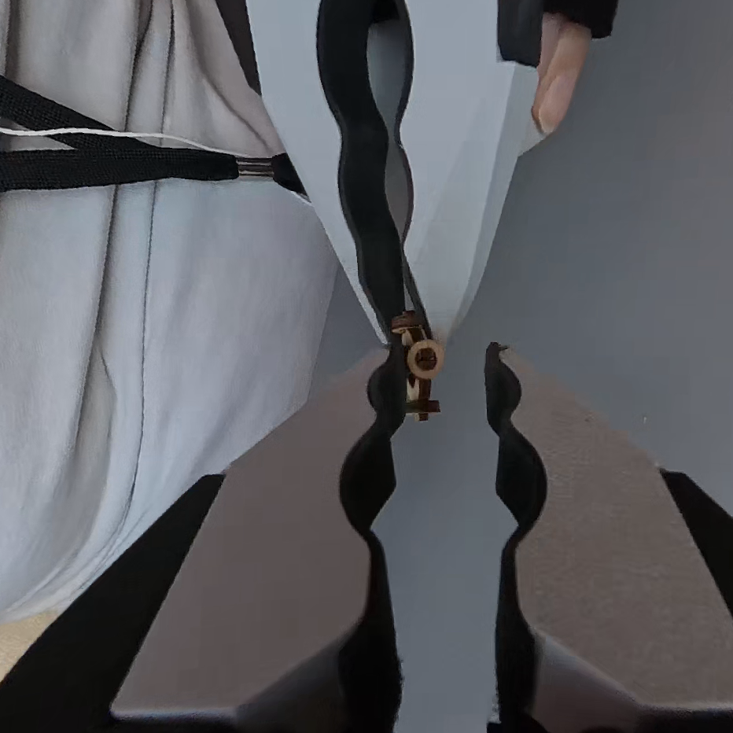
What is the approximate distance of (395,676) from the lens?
23.8 cm

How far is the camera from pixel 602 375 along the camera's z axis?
0.20 metres

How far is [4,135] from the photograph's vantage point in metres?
0.25

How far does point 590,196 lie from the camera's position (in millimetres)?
204

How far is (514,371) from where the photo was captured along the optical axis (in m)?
0.12

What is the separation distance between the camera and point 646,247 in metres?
0.20

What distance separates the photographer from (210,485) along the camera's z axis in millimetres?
96

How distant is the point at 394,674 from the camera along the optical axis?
0.24 m
